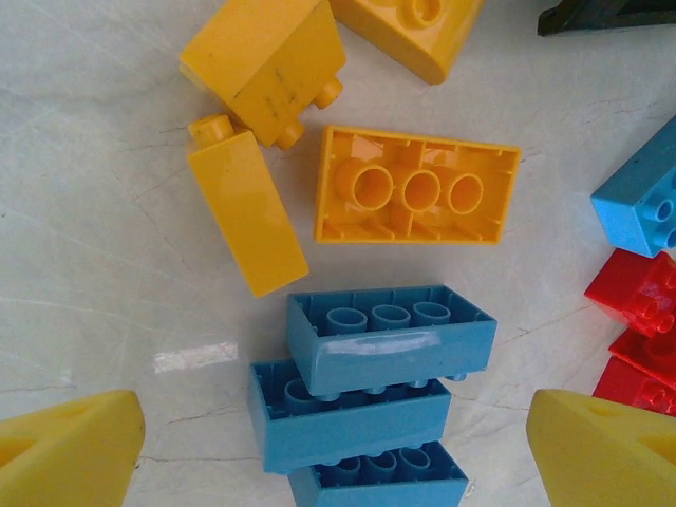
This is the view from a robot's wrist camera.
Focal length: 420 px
<question>What's the z-distance of the surface at <481, 382> from the camera?
Options: 45 mm | 73 mm | 117 mm | 189 mm</question>
<answer>189 mm</answer>
<question>What's the z-distance of the surface at <47, 466> from the camera?
Options: 30 mm | 63 mm</question>
<answer>63 mm</answer>
<question>What's the z-distance of the surface at <651, 133> from the camera?
Options: 101 mm | 175 mm</question>
<answer>175 mm</answer>
<question>What's the z-distance of the surface at <555, 99> from the camera?
Options: 98 mm | 153 mm</question>
<answer>153 mm</answer>
<question>What's the z-distance of the surface at <475, 346> from the camera?
Options: 136 mm | 74 mm</question>
<answer>136 mm</answer>
<question>What's the z-distance of the surface at <483, 271> from the camera?
Options: 168 mm | 44 mm | 86 mm | 22 mm</question>
<answer>168 mm</answer>
<question>Depth of the surface at <250, 394> from the viewer?
Options: 32 mm | 68 mm | 144 mm | 15 mm</question>
<answer>144 mm</answer>
